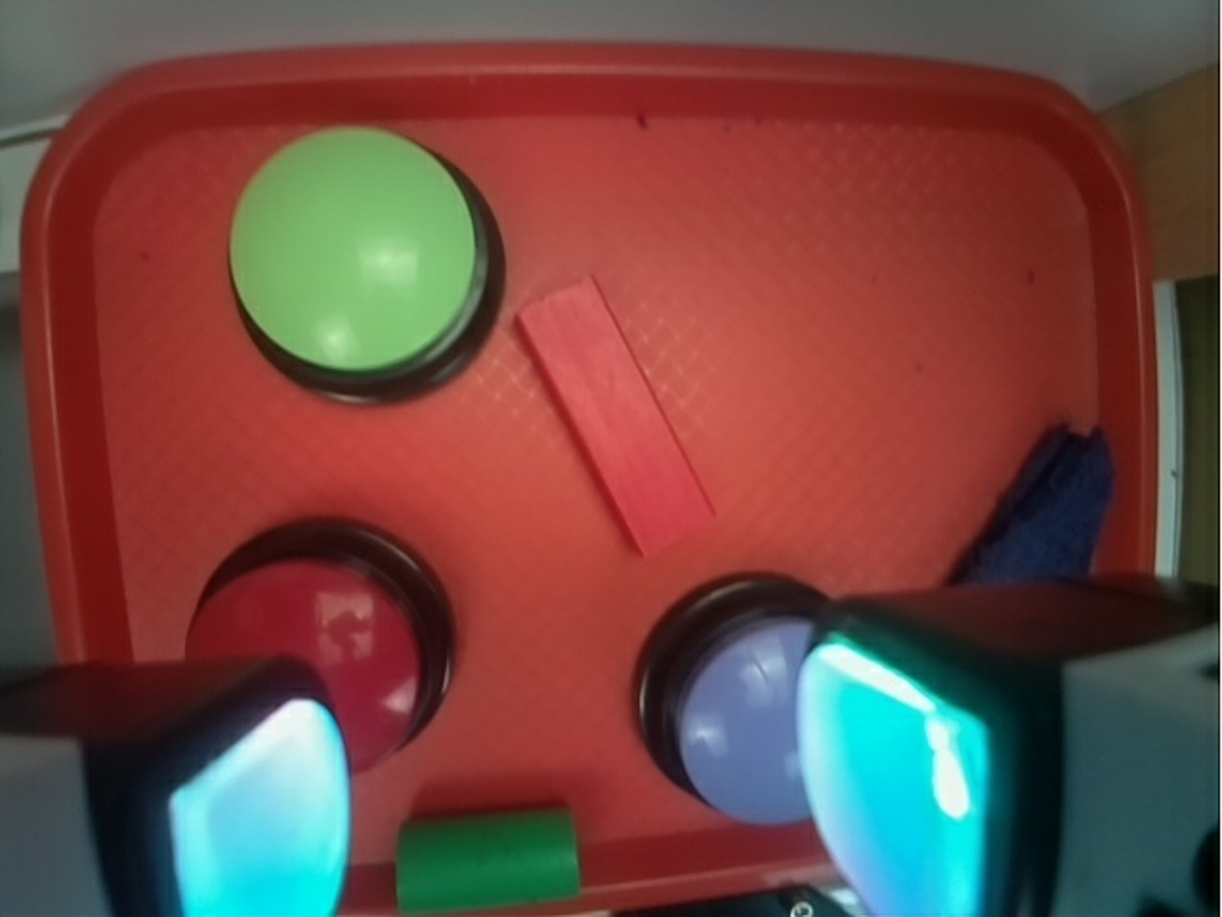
[request] need width of the green button
Measure in centimetres. A rough figure will do. Answer in JSON.
[reply] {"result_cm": 7}
[request] Report the depth value at the green button. Measure in centimetres. A rough figure will do. Answer in JSON.
[reply] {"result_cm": 17}
